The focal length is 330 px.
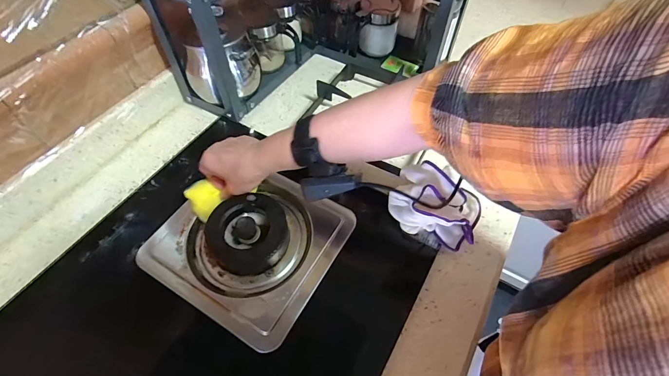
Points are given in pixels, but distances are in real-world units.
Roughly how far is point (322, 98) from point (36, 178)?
437mm

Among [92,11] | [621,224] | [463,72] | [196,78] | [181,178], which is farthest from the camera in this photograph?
[181,178]

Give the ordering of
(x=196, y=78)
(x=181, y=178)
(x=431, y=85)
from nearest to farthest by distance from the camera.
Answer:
(x=431, y=85) < (x=196, y=78) < (x=181, y=178)

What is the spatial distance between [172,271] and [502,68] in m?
0.42

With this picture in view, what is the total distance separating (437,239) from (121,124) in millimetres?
520

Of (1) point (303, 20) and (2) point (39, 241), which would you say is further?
(1) point (303, 20)

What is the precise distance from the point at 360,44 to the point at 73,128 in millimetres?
515

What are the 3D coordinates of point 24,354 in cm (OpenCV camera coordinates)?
(-40.1, 21.6, 43.1)

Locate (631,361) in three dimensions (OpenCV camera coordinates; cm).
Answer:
(13.6, 7.9, 15.2)

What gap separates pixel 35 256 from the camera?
44.5 centimetres

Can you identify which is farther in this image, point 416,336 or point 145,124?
point 145,124

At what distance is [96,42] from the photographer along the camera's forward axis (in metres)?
0.45

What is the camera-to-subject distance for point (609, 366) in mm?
158

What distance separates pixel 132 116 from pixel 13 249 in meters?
0.25

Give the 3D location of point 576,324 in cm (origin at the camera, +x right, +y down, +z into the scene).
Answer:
(13.3, 7.5, 18.4)

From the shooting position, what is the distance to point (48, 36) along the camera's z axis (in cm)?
41.7

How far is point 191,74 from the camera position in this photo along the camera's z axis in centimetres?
56.3

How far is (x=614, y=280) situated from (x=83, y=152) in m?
0.63

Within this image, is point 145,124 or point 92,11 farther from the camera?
point 145,124

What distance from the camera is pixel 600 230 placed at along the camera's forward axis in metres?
0.20

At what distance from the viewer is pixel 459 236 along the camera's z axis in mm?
454

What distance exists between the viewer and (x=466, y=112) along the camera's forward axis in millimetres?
248

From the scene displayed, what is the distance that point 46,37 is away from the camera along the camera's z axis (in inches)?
16.33
